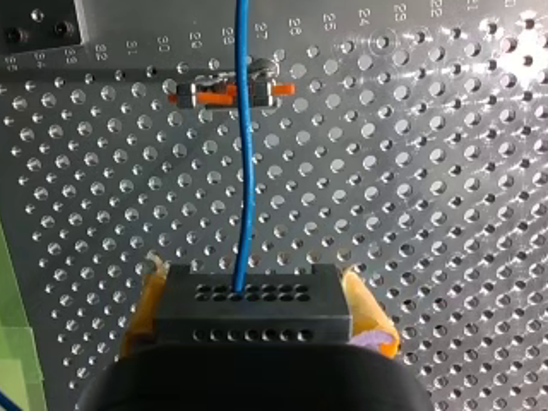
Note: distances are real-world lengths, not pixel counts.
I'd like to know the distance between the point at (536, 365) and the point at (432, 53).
That's roughly 221 millimetres.
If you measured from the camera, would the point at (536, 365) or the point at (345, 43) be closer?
The nearer one is the point at (345, 43).
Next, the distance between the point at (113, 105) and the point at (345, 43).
The distance is about 148 millimetres.
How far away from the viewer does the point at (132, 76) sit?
It's about 320 millimetres away.
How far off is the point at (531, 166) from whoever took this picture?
325 millimetres or so.
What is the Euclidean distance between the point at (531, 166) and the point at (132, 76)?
Roughly 251 millimetres.
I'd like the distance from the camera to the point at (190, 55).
315 millimetres, roughly.
